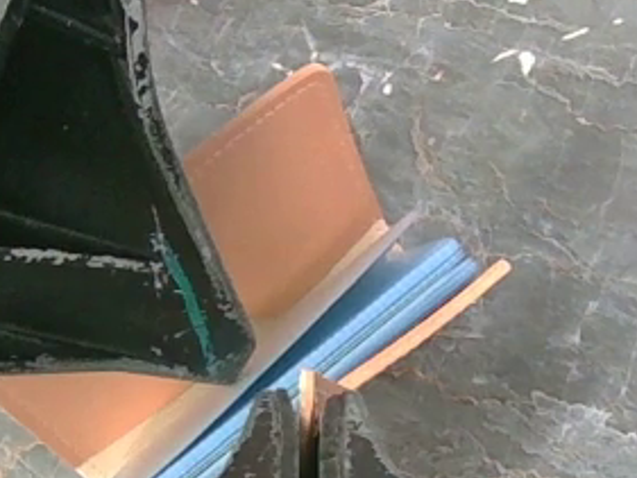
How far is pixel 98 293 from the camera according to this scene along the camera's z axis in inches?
6.85

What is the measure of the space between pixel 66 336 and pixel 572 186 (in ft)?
0.520

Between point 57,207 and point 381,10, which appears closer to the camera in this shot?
point 57,207

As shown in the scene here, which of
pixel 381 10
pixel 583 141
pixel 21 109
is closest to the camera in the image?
pixel 21 109

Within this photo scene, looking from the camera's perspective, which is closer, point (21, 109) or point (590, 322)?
point (21, 109)

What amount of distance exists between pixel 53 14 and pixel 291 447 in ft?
0.238

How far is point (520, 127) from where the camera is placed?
288mm

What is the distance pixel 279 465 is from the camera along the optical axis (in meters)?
0.109

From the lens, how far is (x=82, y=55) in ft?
0.490

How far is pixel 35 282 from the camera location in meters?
0.167

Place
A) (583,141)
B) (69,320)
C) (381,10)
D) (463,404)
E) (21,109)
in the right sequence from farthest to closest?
(381,10) > (583,141) > (463,404) > (69,320) > (21,109)

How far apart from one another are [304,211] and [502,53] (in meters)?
0.108

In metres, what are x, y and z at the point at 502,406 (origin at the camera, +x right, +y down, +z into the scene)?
(0.048, 0.044, 0.252)

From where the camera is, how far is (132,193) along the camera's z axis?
16.7cm

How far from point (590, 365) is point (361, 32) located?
5.04 inches

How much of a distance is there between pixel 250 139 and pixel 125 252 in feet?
0.161

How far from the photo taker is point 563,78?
293mm

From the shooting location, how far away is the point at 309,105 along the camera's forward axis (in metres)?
0.215

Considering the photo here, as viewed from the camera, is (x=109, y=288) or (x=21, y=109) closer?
(x=21, y=109)

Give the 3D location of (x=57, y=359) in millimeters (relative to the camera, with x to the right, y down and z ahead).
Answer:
(-47, 22, 176)

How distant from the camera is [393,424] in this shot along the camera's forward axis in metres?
0.255

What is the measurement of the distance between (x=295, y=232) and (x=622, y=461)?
101 mm

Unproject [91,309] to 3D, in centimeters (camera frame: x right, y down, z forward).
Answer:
(-4.0, 1.3, 17.5)
